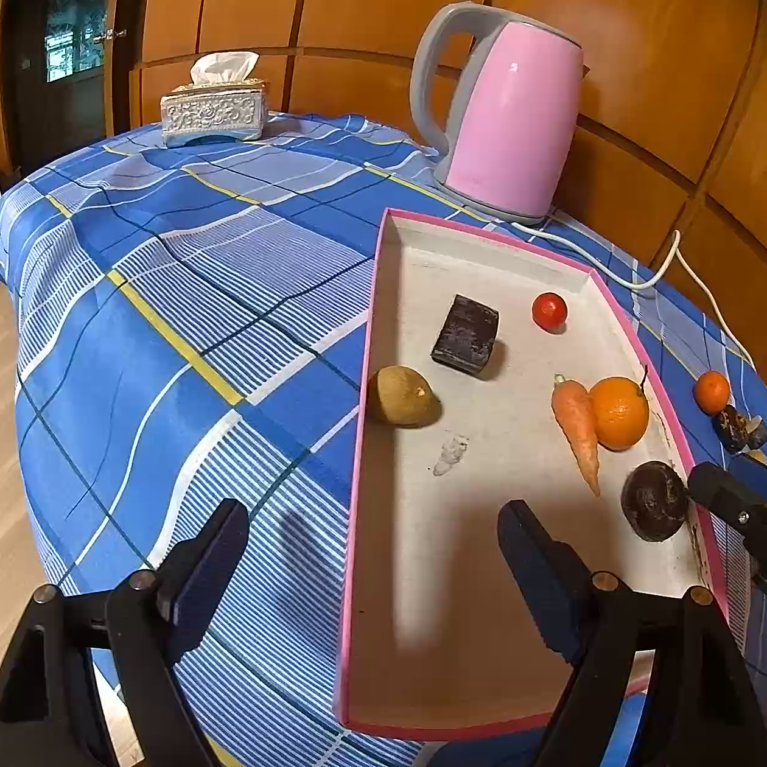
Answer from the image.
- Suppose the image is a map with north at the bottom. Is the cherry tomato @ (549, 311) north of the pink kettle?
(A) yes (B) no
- (A) yes
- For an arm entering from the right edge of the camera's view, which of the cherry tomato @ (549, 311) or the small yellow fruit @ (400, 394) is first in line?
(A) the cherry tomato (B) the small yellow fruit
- (A) the cherry tomato
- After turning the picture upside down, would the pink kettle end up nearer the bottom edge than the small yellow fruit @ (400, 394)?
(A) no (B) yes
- (B) yes
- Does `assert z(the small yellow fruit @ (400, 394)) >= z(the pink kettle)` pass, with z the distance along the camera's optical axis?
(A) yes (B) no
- (B) no
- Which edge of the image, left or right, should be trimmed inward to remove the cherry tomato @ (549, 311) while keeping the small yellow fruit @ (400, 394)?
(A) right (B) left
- (A) right
